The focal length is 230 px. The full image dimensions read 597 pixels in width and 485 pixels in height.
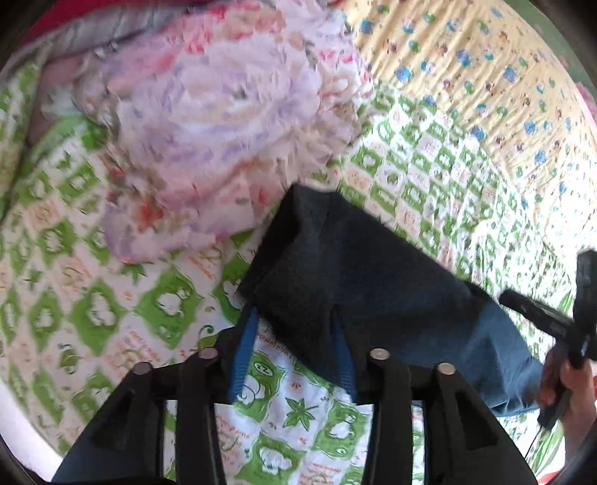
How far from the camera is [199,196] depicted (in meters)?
0.163

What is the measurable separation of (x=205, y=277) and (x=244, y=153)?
10.7 centimetres

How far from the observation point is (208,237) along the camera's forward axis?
141 mm

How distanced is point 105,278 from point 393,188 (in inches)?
12.56

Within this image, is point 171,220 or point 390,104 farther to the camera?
point 390,104

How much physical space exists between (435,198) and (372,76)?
252 mm

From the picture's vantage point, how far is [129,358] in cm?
10.9

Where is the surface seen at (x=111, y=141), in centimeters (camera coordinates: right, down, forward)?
(-16.8, -10.0, 14.4)

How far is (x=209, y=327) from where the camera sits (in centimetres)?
13.8

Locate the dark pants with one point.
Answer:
[366,269]

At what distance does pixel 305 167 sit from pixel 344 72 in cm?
17.7

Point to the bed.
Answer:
(93, 310)

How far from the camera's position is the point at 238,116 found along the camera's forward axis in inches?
6.49

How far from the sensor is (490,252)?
0.294m

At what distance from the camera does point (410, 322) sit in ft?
0.542

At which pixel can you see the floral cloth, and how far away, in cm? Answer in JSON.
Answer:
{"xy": [224, 123], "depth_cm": 15.8}

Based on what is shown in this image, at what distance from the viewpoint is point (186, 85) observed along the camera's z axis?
0.135 m

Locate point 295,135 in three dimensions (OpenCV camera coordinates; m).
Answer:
(0.002, -0.125, 0.228)

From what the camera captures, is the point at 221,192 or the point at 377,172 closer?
the point at 221,192

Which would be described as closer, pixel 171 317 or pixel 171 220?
pixel 171 317
